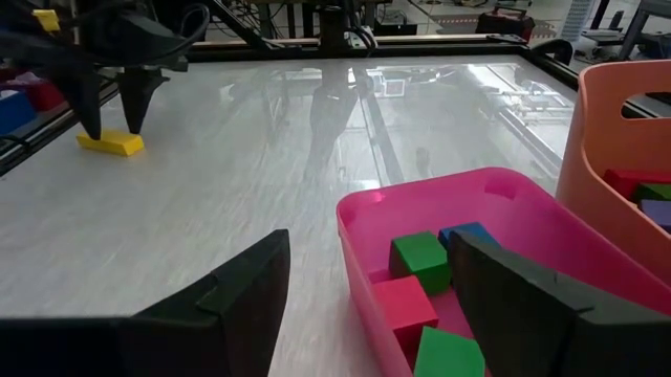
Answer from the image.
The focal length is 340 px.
Between pixel (277, 120) and the orange bin seen at (619, 115), the greater distance from the camera belongs to pixel (277, 120).
The distance from the camera to the pink tray seen at (356, 209) is 8.1 inches.
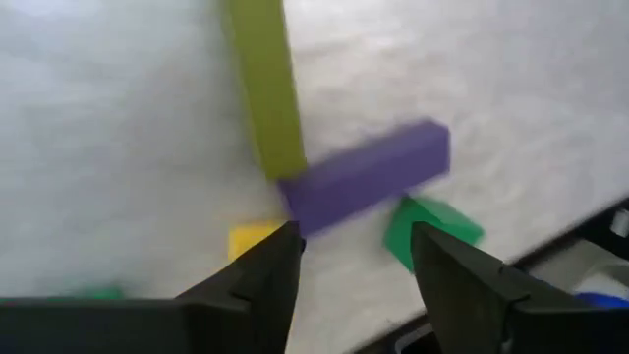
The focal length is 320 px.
Between pixel (353, 204) and pixel (396, 333), the greater distance from the camera belongs to pixel (396, 333).
The distance from the camera to pixel (322, 306) is 7.6 inches.
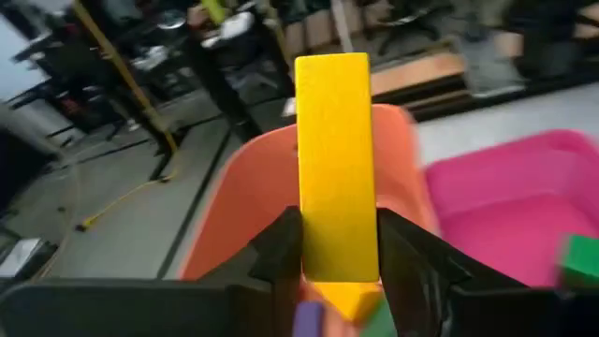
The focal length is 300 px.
Between the long yellow bar seen at (336, 168) and pixel (43, 117), the greater distance from the camera belongs to pixel (43, 117).
The distance from the camera to pixel (258, 34) is 72.1 inches.
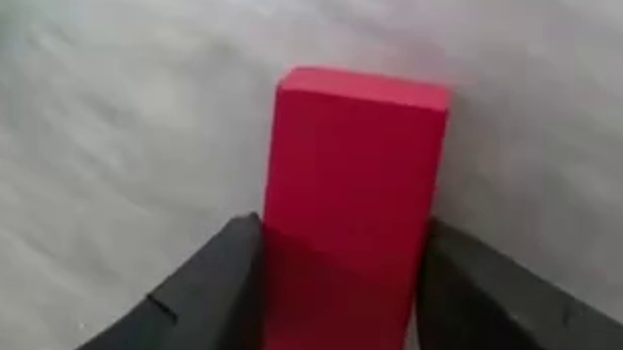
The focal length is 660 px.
The distance from the camera to pixel (524, 340) is 2.7 inches.
